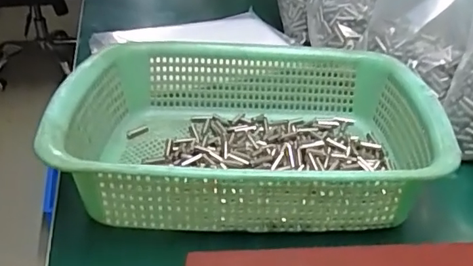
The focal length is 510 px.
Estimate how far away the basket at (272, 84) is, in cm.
43.0
